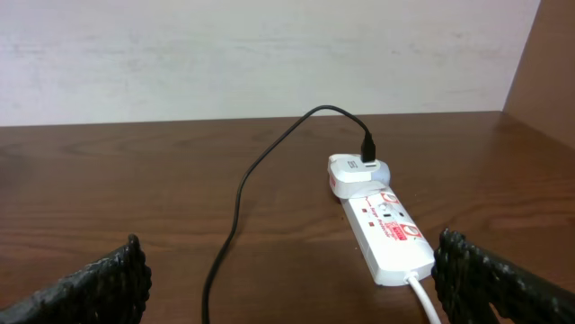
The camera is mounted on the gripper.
Prompt: How far back from the lens is pixel (64, 254)? Tell me briefly.
Response: Approximately 31.1 cm.

Prompt: Which one is closer to the lens, pixel (89, 302) or pixel (202, 102), in this image? Answer in a sentence.
Response: Pixel (89, 302) is closer to the camera.

Prompt: Identify whichever of pixel (285, 150) and pixel (276, 238) lies farther from the camera. Answer in a sentence.
Response: Pixel (285, 150) is the farther one.

Prompt: depth of pixel (385, 67)
Tell me briefly.
Response: Depth: 59.2 cm.

